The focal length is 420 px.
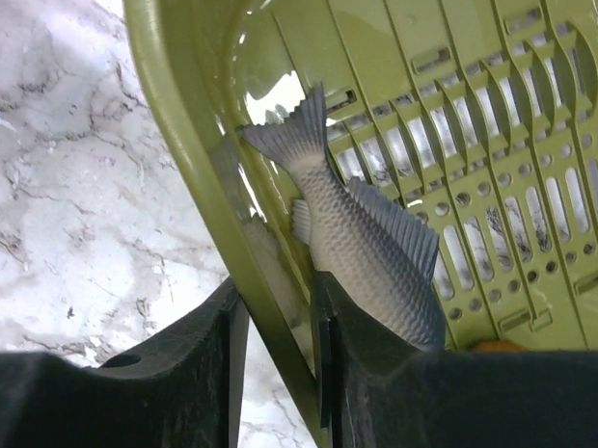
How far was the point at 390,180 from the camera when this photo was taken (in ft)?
0.898

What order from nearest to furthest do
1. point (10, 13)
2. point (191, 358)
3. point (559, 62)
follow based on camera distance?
point (191, 358)
point (10, 13)
point (559, 62)

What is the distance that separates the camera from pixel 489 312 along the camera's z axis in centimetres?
30.4

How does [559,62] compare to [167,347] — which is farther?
[559,62]

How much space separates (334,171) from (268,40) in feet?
0.287

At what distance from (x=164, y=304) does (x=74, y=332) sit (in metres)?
0.063

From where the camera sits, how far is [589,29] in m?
0.265

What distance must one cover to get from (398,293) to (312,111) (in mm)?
119

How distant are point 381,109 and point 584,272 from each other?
19.6 centimetres

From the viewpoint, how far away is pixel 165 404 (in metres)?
0.053

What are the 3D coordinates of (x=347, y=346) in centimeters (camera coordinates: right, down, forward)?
(0.9, 2.4, 8.0)

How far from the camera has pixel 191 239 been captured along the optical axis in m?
0.281

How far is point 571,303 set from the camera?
309mm

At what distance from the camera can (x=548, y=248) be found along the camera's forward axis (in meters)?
0.298

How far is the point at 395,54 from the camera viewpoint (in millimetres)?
257

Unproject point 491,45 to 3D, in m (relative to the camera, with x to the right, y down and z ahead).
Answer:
(0.121, -0.113, 0.262)

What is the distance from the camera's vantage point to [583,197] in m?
0.292

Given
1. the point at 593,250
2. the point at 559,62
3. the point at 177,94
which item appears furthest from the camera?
the point at 593,250

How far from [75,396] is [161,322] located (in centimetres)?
26.9

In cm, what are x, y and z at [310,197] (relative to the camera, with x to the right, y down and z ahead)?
(0.7, -1.6, 25.2)

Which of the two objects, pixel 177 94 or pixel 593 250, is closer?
pixel 177 94

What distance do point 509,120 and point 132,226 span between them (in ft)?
0.846

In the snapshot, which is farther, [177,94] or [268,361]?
[268,361]
